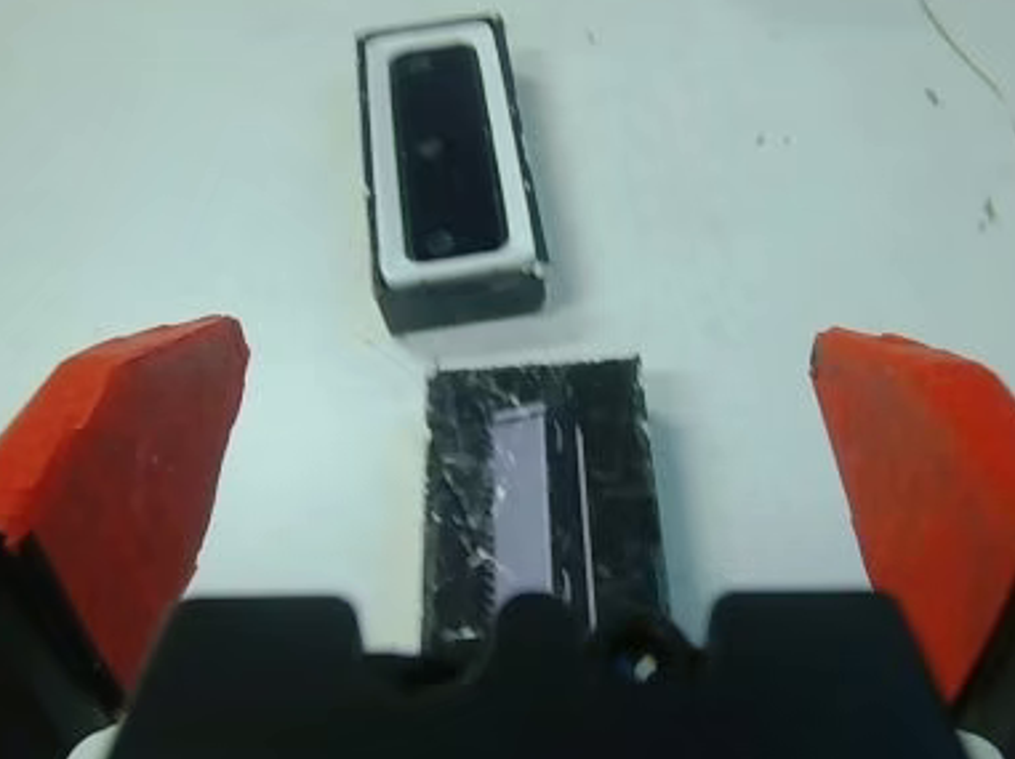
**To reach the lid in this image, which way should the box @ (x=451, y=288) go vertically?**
down

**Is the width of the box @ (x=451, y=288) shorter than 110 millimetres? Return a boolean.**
true

